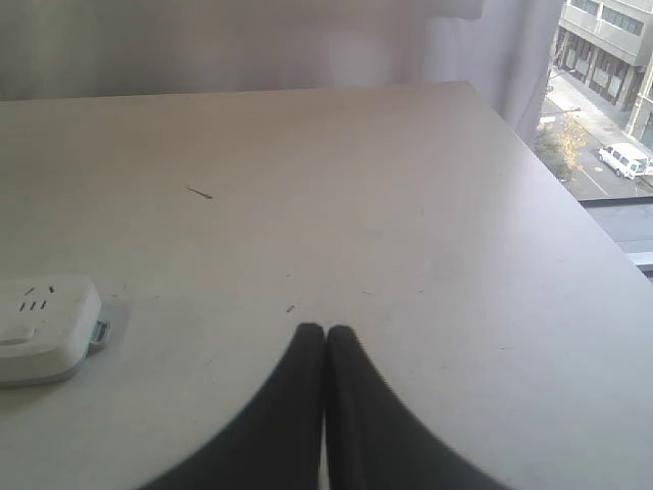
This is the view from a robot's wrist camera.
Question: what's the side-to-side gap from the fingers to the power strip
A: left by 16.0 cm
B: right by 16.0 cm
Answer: A

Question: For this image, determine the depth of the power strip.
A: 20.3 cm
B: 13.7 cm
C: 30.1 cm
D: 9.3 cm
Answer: C

